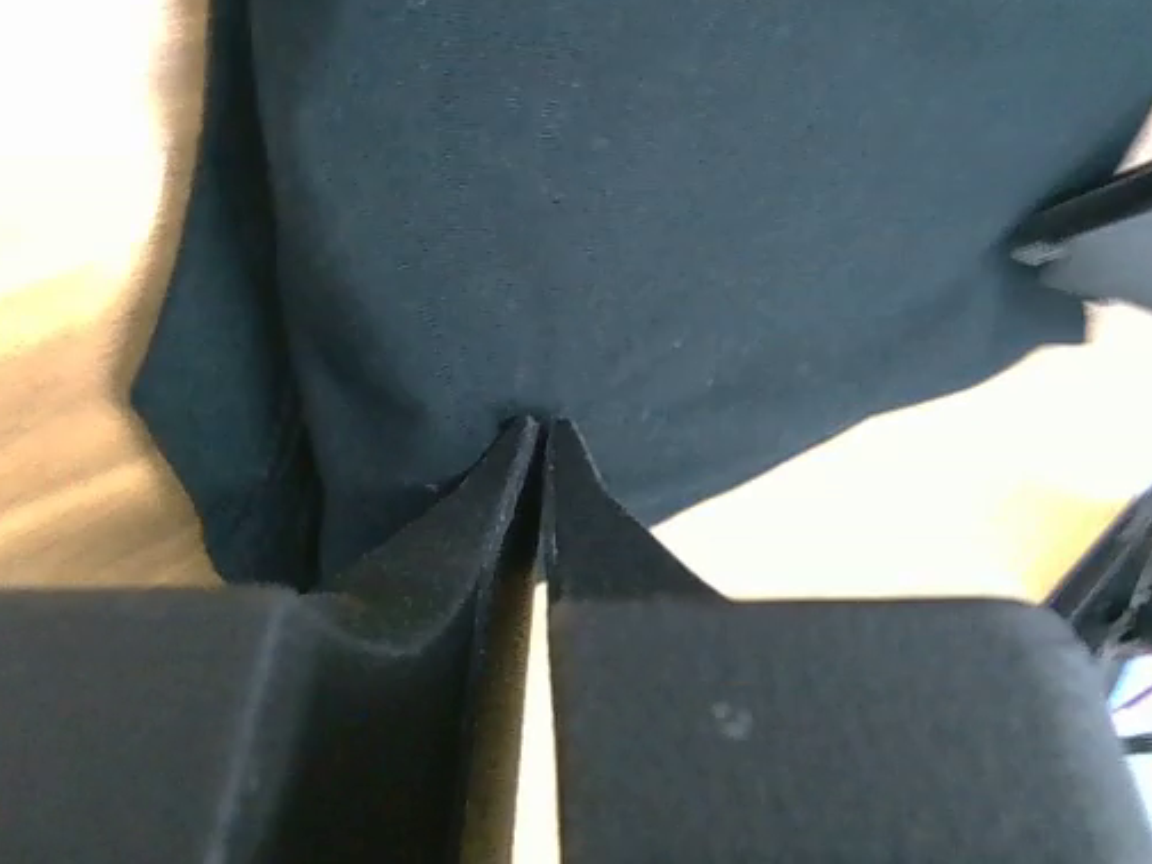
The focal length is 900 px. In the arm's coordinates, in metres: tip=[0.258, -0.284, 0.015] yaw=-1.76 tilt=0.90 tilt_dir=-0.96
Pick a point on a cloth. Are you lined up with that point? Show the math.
Cloth: at (707, 110)
Spot straight below the gripper: (518, 415)
Offset right in the picture ≈ 0.044 m
Offset up in the picture ≈ 0.049 m
Picture right, in the arm's axes = (cos(yaw), sin(yaw)) = (cos(-1.76), sin(-1.76)) = (-0.188, -0.982)
Picture up, in the arm's axes = (-sin(yaw), cos(yaw)) = (0.982, -0.188)
Move = offset right × picture right + offset up × picture up = 0.044 × (-0.188, -0.982) + 0.049 × (0.982, -0.188) = (0.040, -0.052) m
Goal = tip + move = (0.258, -0.284) + (0.040, -0.052) = (0.298, -0.336) m
Length of the move = √(0.040² + (-0.052)²) = 0.066 m
Lined up (within 0.02 m)? 0.066 ≥ 0.02, so no
